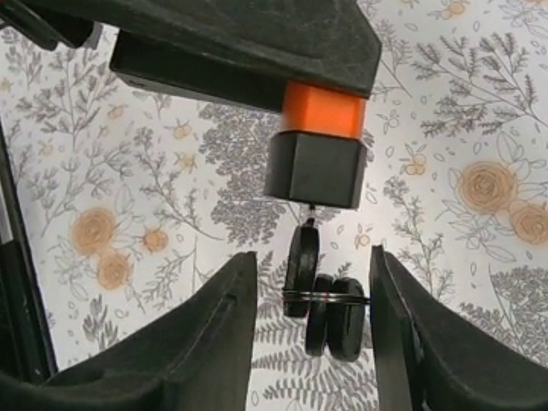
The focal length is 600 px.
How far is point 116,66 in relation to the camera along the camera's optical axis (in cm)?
18.3

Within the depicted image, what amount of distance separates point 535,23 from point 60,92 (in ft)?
1.344

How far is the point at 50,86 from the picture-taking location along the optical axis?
0.557 m

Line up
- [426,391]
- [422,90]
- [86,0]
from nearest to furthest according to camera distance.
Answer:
[426,391] < [86,0] < [422,90]

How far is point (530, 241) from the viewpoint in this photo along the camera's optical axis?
1.261 feet

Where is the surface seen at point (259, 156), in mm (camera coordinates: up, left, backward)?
(39, 11, -467)

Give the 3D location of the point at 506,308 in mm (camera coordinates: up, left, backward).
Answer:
(-66, -149, -374)

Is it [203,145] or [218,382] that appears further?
[203,145]

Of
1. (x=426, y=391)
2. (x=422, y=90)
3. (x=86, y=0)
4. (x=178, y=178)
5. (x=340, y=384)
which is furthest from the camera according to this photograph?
(x=178, y=178)

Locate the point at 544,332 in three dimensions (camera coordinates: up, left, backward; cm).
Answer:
(-7.9, -16.9, -36.3)

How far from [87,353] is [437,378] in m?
0.414

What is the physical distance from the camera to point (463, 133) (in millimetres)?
426

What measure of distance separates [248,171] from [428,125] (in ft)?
0.461

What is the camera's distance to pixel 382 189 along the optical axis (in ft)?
1.404

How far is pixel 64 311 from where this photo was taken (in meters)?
0.466

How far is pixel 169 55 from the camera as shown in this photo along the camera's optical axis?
0.180 metres

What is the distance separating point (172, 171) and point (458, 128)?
225mm

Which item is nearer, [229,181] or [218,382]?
[218,382]

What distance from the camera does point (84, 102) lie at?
53.8 cm

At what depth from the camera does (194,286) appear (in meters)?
0.443

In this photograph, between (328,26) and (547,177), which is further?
(547,177)

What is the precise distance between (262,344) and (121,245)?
0.141 metres

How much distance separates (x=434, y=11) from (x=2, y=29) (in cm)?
42.1
